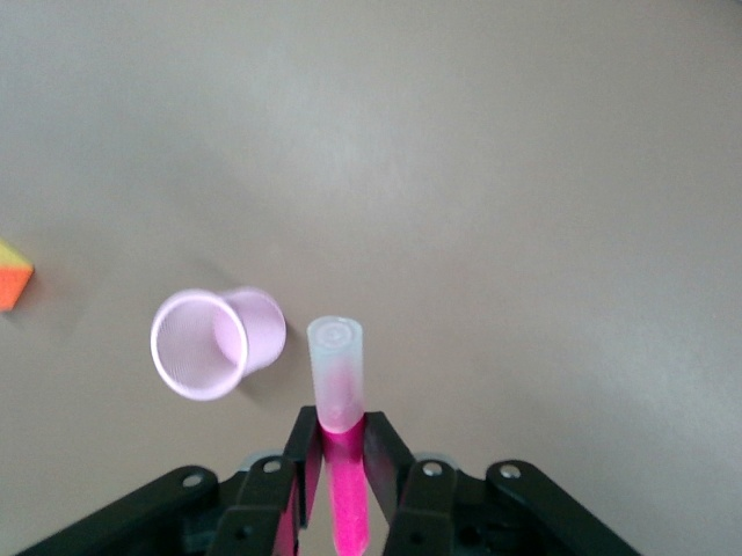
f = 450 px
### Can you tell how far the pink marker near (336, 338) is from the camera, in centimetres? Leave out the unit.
12.3

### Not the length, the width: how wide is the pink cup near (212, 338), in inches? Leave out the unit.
3.4

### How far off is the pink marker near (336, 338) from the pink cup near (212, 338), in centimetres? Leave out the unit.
38.2

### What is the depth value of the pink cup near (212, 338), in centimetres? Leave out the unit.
46.8

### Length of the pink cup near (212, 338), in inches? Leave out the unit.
4.8

